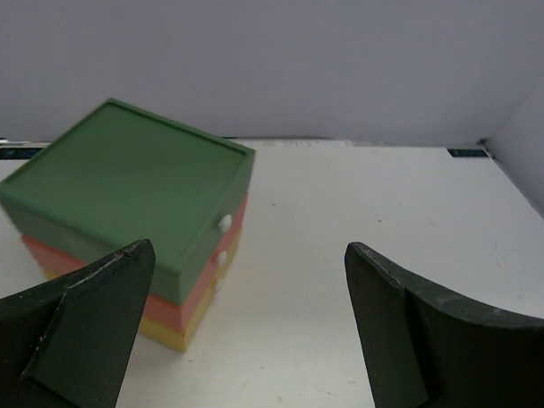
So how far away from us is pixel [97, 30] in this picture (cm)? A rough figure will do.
56
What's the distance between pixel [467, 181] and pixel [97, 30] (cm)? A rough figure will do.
80
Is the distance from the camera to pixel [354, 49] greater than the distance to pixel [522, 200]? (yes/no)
No.
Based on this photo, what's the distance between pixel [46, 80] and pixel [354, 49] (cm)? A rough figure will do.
57
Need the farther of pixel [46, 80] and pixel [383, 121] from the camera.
pixel [383, 121]
